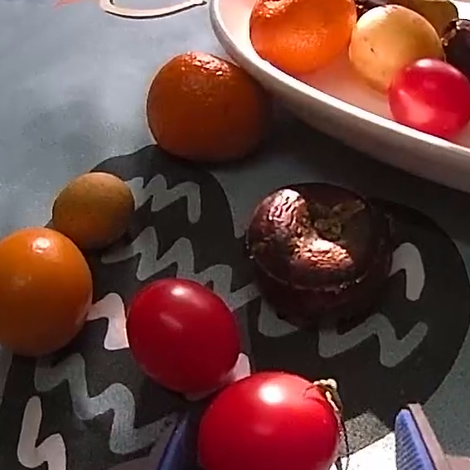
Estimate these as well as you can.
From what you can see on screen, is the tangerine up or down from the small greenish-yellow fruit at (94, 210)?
up
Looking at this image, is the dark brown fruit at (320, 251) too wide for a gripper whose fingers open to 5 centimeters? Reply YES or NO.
NO.
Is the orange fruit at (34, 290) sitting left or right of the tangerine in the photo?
left
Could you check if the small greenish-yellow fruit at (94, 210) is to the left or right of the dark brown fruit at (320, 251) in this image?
left
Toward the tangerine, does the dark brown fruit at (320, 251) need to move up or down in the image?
up
